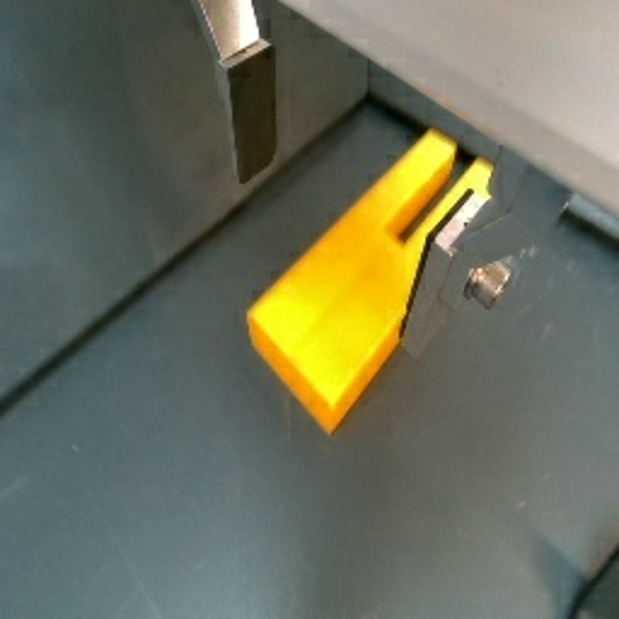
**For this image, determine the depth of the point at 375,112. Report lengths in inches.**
Estimated at 11.1in.

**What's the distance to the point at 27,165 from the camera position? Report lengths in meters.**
It's about 0.168m away.

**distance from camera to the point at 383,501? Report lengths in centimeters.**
It's about 15.2cm away.

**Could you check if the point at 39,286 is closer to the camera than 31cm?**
Yep.

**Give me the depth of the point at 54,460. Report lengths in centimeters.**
That's 16.1cm.

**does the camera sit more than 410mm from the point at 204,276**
Nope.

